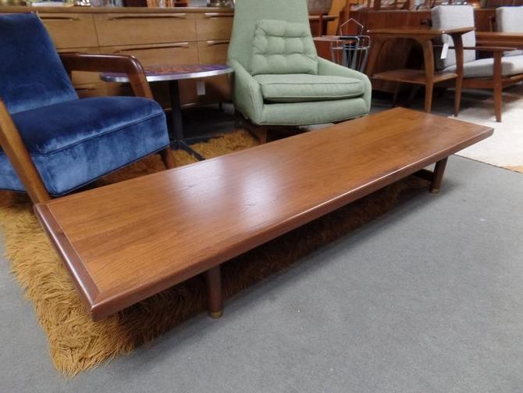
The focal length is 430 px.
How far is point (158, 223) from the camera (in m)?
1.126
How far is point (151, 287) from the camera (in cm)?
97.6
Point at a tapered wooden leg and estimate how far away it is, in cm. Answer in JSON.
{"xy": [458, 70], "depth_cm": 267.7}
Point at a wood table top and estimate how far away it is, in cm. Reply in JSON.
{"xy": [235, 201], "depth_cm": 120.4}
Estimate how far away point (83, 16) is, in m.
2.102
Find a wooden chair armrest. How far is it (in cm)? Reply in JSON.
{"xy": [110, 67], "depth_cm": 176.3}
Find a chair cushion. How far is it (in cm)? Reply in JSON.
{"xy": [307, 87], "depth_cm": 207.3}
